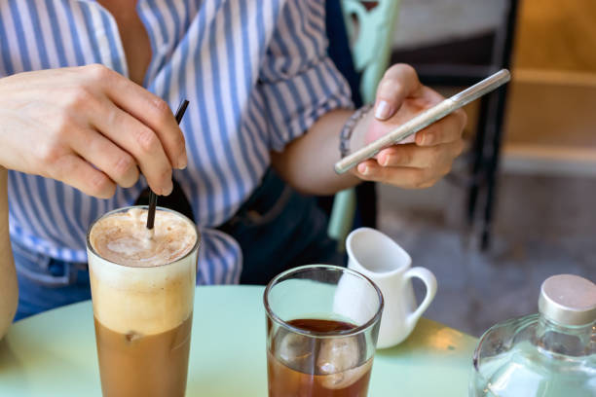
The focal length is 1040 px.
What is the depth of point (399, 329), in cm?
85.7
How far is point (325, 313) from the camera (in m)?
0.783
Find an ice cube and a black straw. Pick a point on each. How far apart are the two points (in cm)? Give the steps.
Ice cube: at (340, 362), depth ~ 71.4 cm
Black straw: at (151, 192), depth ~ 76.5 cm
Gap across the image ~ 18.0 cm
Depth gap = 76.5 - 71.4 = 5.1 cm
Straight-line distance = sqrt(gap across the image**2 + depth gap**2) = sqrt(18.0**2 + 5.1**2) = 18.7 cm
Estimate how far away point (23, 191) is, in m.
0.968
